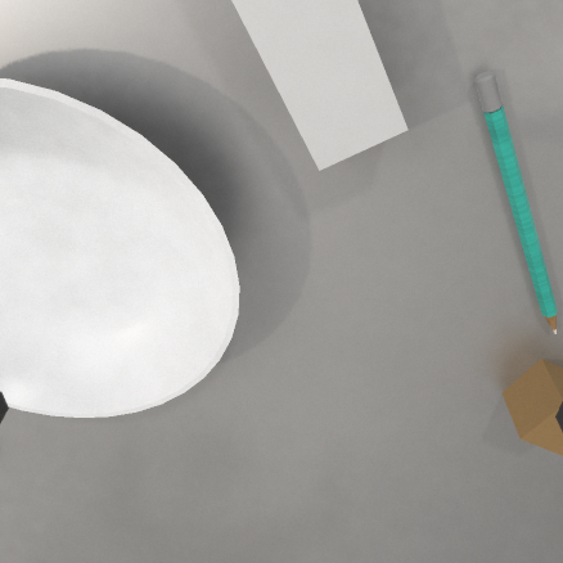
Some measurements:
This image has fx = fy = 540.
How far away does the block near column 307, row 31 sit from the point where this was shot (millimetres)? About 172 millimetres
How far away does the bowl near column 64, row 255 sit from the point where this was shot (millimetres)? About 260 millimetres
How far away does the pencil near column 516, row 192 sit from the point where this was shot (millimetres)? About 231 millimetres
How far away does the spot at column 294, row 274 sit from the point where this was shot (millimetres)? About 269 millimetres
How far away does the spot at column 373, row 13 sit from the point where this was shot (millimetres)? About 198 millimetres
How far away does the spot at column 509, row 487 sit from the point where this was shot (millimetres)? About 374 millimetres
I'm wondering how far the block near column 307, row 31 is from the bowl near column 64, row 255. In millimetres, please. About 157 millimetres
